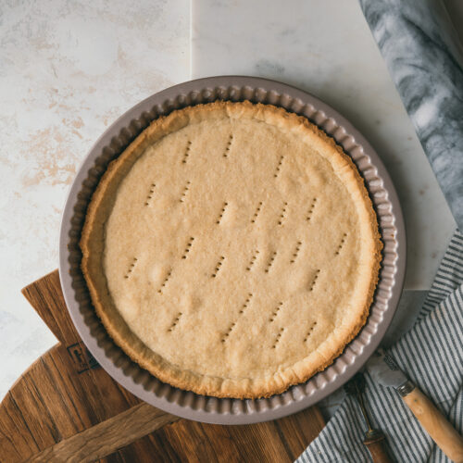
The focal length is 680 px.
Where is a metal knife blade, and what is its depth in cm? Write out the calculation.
Pixel: (385, 370)
Edges: (371, 356), (402, 385)
Size in the image = √((402 − 371)² + (385 − 356)²) = 42 px
Real size ≈ 3.5 cm
Distance = focal length × real size ÷ size in the image = 680 × 3.5 ÷ 42 = 56.7 cm
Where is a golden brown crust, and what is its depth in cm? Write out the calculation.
Pixel: (122, 327)
Edges: (197, 107), (228, 396)
Size in the image = √((228 − 197)² + (396 − 107)²) = 291 px
Real size ≈ 24.1 cm
Distance = focal length × real size ÷ size in the image = 680 × 24.1 ÷ 291 = 56.3 cm
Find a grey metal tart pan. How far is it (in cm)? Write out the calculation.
Pixel: (190, 398)
Edges: (148, 401), (318, 101)
Size in the image = √((318 − 148)² + (401 − 101)²) = 345 px
Real size ≈ 28.3 cm
Distance = focal length × real size ÷ size in the image = 680 × 28.3 ÷ 345 = 55.8 cm
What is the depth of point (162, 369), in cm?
56.4
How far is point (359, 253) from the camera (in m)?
0.577
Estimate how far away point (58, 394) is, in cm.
58.8
